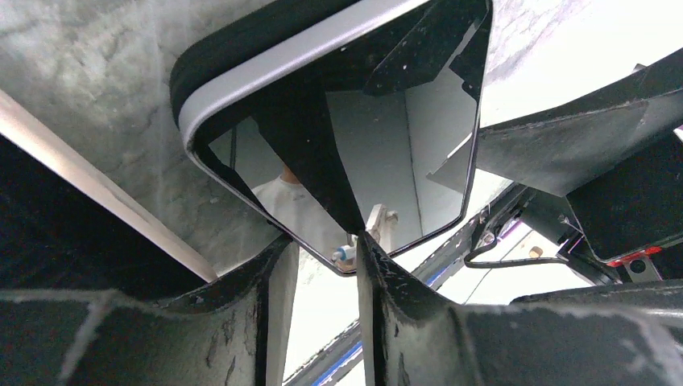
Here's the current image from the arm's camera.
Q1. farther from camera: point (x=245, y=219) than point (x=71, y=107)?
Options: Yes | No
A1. Yes

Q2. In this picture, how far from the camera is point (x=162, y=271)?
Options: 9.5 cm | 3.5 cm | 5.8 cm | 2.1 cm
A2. 9.5 cm

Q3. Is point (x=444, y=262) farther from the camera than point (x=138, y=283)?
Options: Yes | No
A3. Yes

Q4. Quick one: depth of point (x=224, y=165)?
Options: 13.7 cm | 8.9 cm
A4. 8.9 cm

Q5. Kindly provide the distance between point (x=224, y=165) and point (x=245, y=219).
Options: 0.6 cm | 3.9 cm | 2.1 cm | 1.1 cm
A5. 3.9 cm

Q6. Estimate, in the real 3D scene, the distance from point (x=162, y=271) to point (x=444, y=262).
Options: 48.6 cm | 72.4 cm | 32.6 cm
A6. 32.6 cm

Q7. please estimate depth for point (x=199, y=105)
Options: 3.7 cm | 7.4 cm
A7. 7.4 cm

